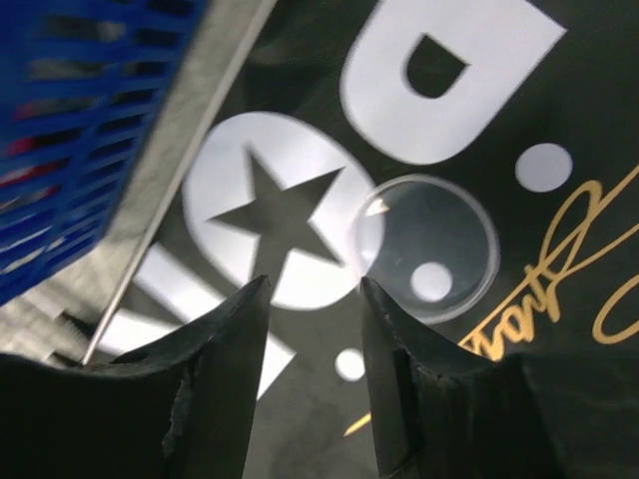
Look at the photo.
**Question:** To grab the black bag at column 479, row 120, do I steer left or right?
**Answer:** Right, I think.

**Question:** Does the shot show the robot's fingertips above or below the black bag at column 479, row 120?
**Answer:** In the shot, the robot's fingertips are below the black bag at column 479, row 120.

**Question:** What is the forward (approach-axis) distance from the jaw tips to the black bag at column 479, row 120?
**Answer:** Roughly 5.8 centimetres ahead of the tips.

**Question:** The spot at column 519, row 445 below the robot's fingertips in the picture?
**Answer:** Yes.

